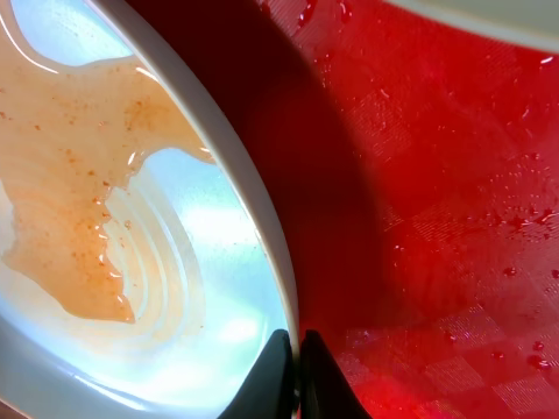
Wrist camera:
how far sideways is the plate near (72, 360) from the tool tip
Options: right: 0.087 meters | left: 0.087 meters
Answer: left: 0.087 meters
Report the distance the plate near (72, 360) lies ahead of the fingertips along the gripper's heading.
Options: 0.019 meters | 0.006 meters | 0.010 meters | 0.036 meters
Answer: 0.036 meters
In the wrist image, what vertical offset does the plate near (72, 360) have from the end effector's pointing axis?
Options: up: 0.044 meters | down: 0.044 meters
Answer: down: 0.044 meters
